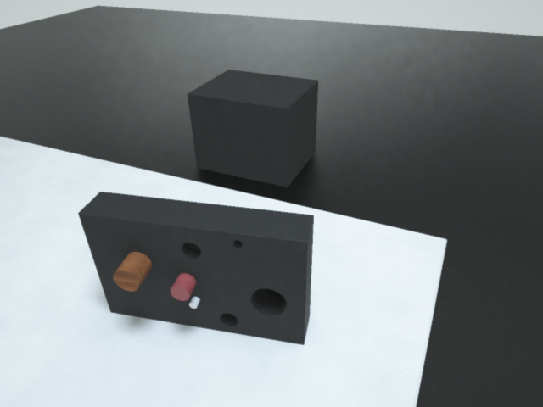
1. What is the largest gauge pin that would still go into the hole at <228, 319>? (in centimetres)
1.4
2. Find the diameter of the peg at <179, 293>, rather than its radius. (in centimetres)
1.4
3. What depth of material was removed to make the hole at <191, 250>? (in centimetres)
0.9
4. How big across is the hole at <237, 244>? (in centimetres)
0.6
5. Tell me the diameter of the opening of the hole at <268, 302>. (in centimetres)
2.6
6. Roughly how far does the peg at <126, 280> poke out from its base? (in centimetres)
2.0
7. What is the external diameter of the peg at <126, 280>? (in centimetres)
1.9
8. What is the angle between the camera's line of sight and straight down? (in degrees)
56
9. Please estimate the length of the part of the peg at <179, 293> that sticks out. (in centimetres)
1.3
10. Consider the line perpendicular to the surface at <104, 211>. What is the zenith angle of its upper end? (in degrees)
0
